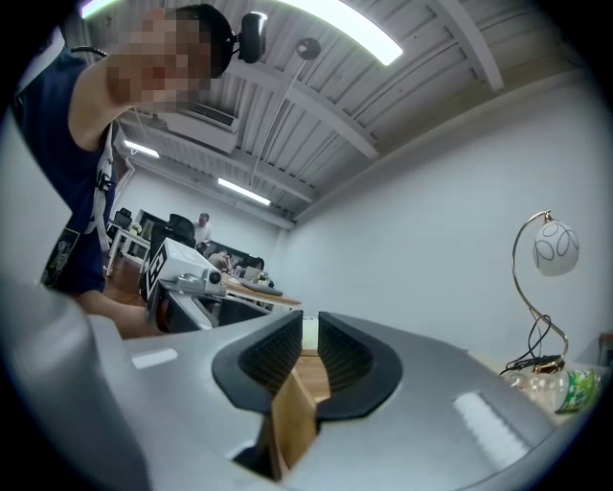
Input: Could you tell me how far apart point (x=292, y=278) and point (x=306, y=257) really are?
a. 4.78 m
b. 2.39 m
c. 1.19 m
d. 0.60 m
Output: d
Input: Depth reading at point (x=292, y=278)?
a. 2.89 m
b. 4.31 m
Output: a
Input: What's the distance from my viewpoint to point (x=315, y=217)?
a. 2.92 m
b. 2.03 m
Output: a
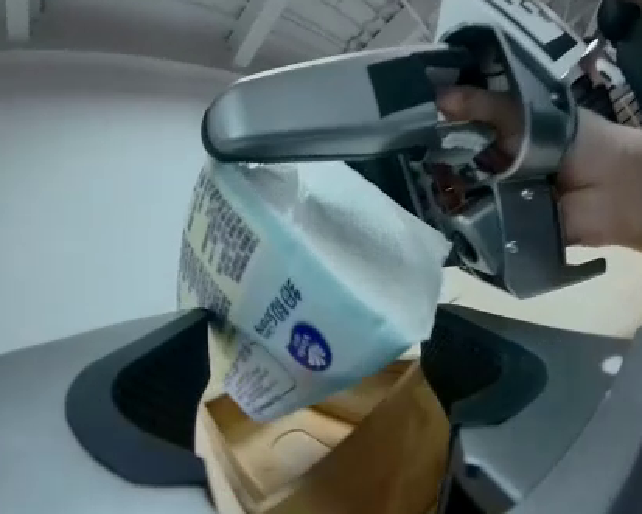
Input: Could you tell me how far apart point (x=201, y=370) and point (x=143, y=163) really are?
a. 1.41 m
b. 0.36 m
c. 0.72 m
d. 0.19 m
Output: a
Input: Depth reading at point (x=394, y=41)?
a. 4.03 m
b. 1.97 m
c. 8.24 m
Output: b
Input: What's the distance from my viewpoint to point (x=201, y=370)?
a. 0.08 m
b. 0.17 m
c. 0.04 m
d. 0.34 m
Output: a
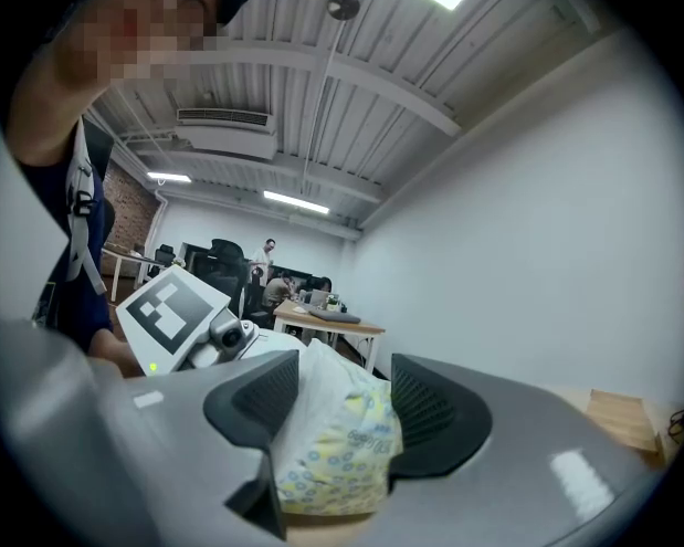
Input: Could you tell me how far apart point (x=380, y=192) and point (x=386, y=207) really are?
a. 0.54 m
b. 0.29 m
Output: b
Input: Depth reading at point (x=374, y=328)?
a. 0.31 m
b. 1.16 m
c. 0.48 m
d. 0.75 m
Output: b
Input: What's the distance from my viewpoint to point (x=340, y=117)?
a. 0.95 m
b. 2.62 m
c. 1.58 m
d. 0.58 m
Output: c
